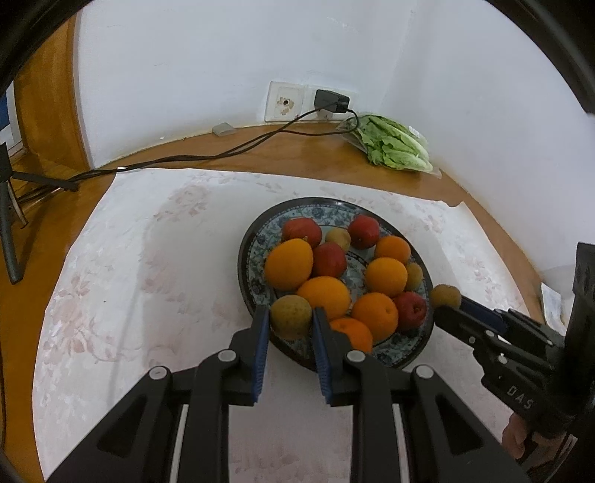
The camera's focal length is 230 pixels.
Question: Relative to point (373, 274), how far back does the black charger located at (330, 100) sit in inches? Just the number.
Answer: 8.5

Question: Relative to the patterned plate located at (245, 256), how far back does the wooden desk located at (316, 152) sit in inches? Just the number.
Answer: 7.5

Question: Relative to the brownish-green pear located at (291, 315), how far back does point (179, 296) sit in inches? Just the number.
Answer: 1.6

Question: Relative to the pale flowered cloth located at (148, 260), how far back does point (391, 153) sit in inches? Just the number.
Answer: 8.5

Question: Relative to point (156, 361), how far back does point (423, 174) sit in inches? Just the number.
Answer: 12.1

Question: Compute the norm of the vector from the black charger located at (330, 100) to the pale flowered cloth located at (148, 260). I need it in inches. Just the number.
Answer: 17.3

